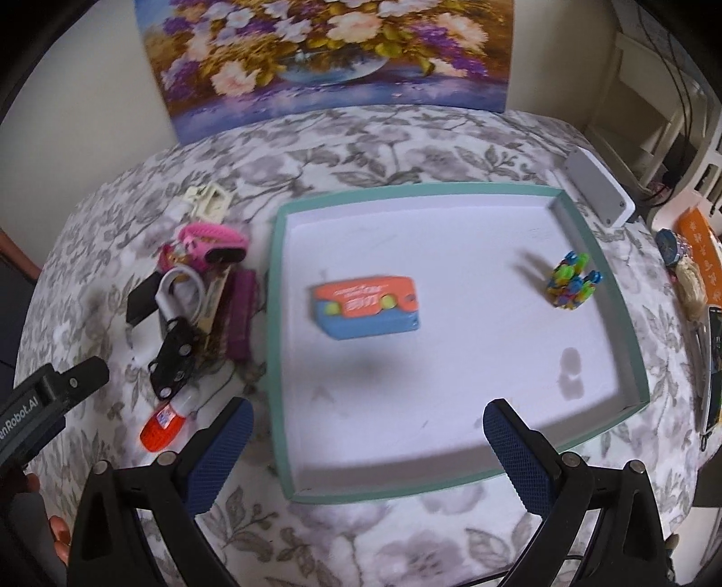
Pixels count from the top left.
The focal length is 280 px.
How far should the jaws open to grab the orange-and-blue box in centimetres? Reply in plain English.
Edge to edge, the orange-and-blue box spans 4 centimetres.

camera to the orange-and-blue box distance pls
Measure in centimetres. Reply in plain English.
Measured from the camera, the orange-and-blue box is 19 centimetres away.

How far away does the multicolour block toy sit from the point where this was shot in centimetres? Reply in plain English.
The estimated depth of the multicolour block toy from the camera is 17 centimetres.

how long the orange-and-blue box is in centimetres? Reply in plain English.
Physically, the orange-and-blue box is about 7 centimetres in length.

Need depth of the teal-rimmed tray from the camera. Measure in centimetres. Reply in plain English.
The teal-rimmed tray has a depth from the camera of 19 centimetres.

